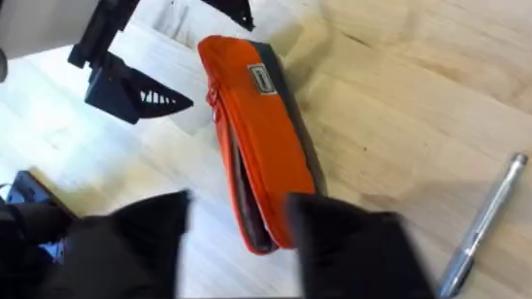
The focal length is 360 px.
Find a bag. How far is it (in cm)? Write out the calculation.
Location: (260, 126)
Edge pixels: (239, 39), (290, 248)
Apparent size = √((290 - 239)² + (248 - 39)²) = 215 px
Physical size ≈ 21.3 cm
Distance from the camera = focal length · physical size / apparent size = 360 · 21.3 / 215 = 35.7 cm
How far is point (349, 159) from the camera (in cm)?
36.5
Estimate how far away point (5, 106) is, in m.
0.595
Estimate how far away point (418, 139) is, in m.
0.339
